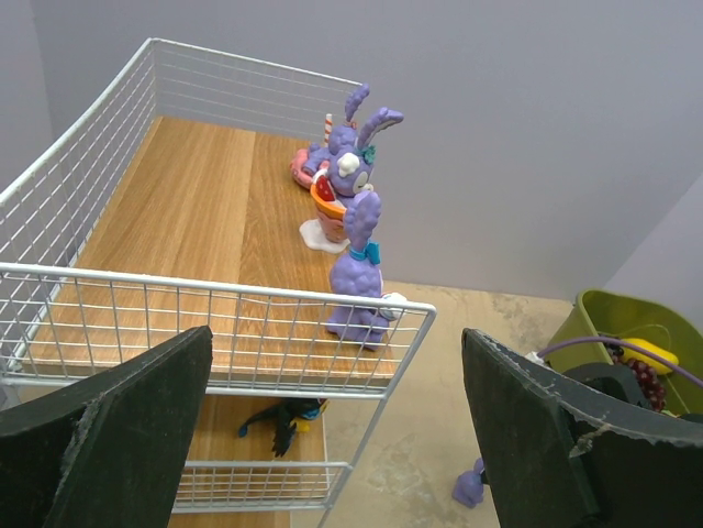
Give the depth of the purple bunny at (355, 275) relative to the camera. 23.2 cm
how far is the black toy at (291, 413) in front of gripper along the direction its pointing 6.8 cm
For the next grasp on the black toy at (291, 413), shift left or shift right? left
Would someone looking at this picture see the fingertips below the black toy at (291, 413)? no
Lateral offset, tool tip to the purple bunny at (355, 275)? right 0.7 cm
